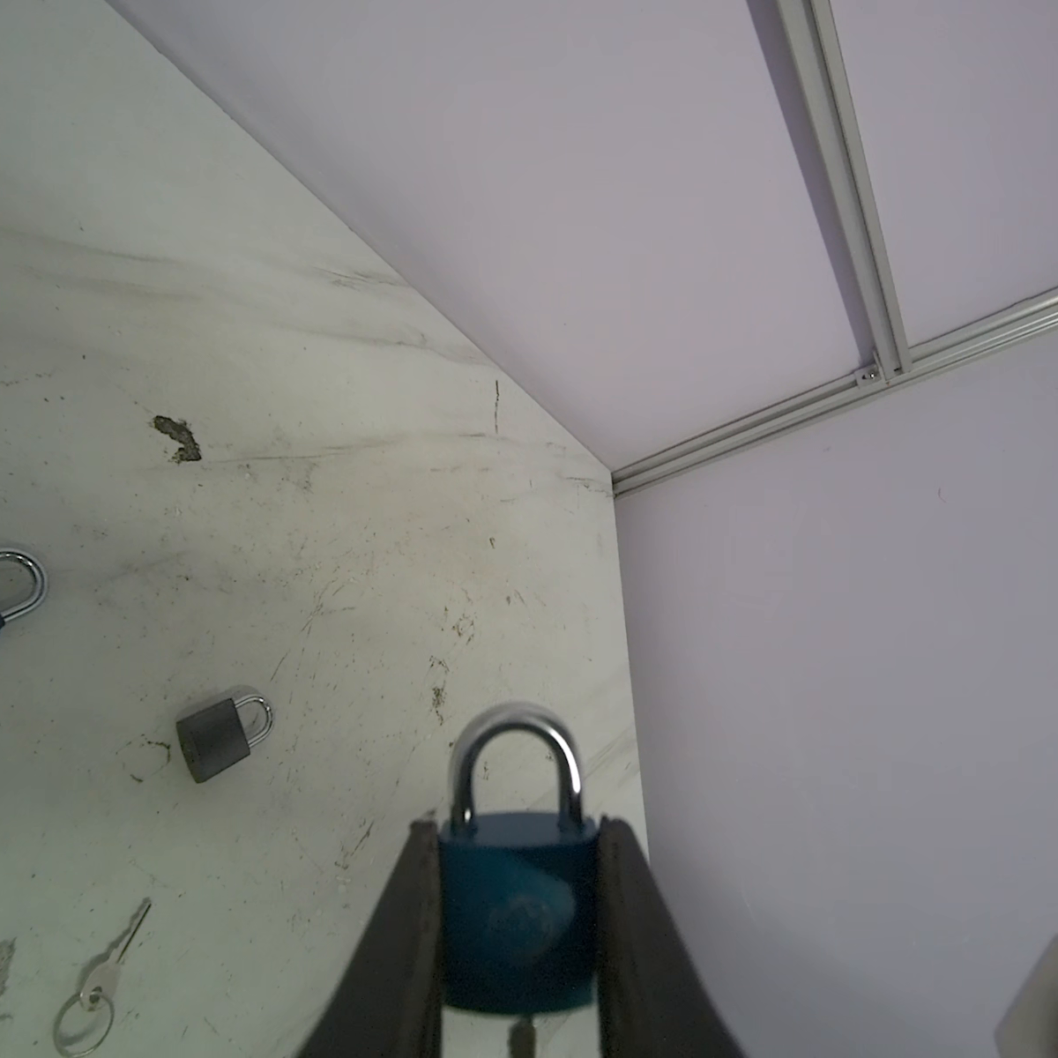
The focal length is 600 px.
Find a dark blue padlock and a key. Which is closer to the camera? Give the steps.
Dark blue padlock: pixel (517, 861), depth ≈ 8.2 cm
Key: pixel (100, 979), depth ≈ 25.9 cm
Comparison: 8.2 < 25.9
Closer: dark blue padlock
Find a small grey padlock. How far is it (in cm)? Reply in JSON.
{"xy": [218, 743], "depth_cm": 31.6}
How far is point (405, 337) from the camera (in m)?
0.575
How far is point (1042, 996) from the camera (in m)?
0.115
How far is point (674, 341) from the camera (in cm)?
71.5
